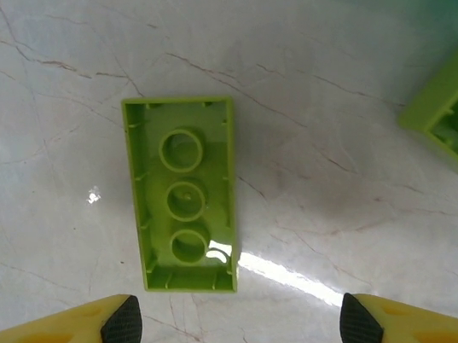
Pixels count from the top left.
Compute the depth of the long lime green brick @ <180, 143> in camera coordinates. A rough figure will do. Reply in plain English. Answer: The long lime green brick @ <180, 143> lies at roughly 108 mm from the camera.
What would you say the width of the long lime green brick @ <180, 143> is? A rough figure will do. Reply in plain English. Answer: From the image, the width of the long lime green brick @ <180, 143> is estimated at 32 mm.
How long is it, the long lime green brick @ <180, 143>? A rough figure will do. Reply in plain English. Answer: End to end, the long lime green brick @ <180, 143> spans about 65 mm.
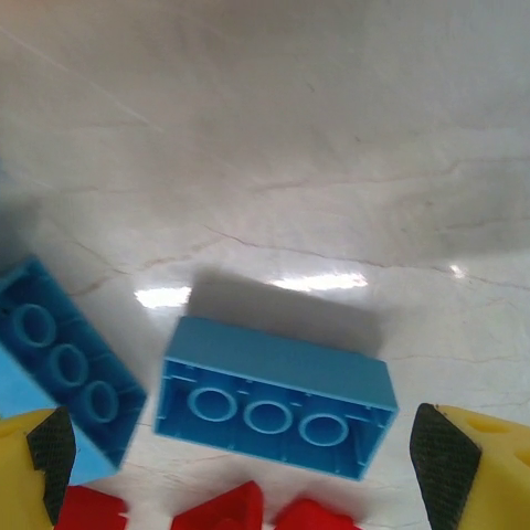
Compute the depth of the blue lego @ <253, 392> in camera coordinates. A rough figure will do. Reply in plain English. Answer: The blue lego @ <253, 392> lies at roughly 123 mm from the camera.
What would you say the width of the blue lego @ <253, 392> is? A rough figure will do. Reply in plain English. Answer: From the image, the width of the blue lego @ <253, 392> is estimated at 36 mm.
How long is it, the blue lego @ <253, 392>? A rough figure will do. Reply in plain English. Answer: End to end, the blue lego @ <253, 392> spans about 62 mm.
